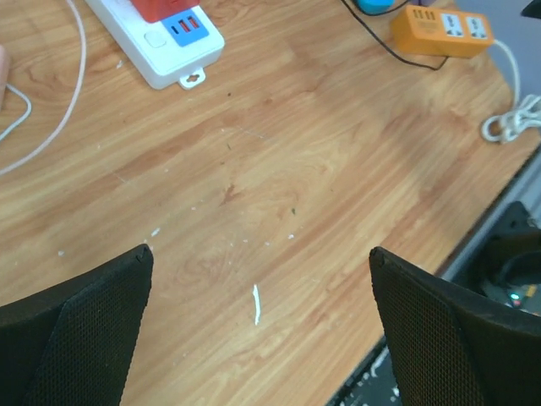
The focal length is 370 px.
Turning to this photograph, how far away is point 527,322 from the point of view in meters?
0.07

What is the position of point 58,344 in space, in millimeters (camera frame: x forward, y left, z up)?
(80, 48, -32)

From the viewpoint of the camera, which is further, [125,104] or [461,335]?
[125,104]

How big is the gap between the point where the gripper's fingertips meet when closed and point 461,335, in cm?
8.4

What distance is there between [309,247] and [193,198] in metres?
0.12

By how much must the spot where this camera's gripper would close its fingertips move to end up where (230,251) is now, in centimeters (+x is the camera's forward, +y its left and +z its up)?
(17.1, 3.1, -2.3)

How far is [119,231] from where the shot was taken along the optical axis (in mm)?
285

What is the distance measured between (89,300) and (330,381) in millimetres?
294

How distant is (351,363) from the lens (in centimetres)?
34.5

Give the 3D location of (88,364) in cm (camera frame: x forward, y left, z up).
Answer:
(9.4, 4.8, -4.3)

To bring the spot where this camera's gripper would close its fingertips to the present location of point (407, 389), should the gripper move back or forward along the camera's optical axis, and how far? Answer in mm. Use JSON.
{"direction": "back", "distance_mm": 40}

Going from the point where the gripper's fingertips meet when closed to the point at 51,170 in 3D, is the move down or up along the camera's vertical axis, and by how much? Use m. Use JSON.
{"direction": "up", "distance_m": 0.045}

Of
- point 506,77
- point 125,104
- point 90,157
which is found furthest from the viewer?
point 506,77

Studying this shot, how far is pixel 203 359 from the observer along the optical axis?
28.9 cm

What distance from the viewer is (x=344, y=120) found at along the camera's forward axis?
1.366 ft

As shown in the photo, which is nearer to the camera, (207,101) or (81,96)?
(81,96)

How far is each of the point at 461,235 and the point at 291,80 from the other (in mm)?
281

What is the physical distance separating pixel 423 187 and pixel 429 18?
0.745 feet

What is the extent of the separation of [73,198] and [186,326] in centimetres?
13.3

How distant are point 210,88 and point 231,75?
1.12 inches

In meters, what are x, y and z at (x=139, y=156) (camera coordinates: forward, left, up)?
(0.305, 0.111, 0.039)

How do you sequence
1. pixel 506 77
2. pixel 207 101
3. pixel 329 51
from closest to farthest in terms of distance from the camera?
pixel 207 101 < pixel 329 51 < pixel 506 77

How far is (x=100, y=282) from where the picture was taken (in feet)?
0.33

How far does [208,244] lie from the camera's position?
1.029 ft

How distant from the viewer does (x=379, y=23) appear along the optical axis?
1.590 ft

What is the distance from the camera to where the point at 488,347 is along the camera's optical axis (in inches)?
2.78

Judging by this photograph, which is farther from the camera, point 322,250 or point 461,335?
point 322,250
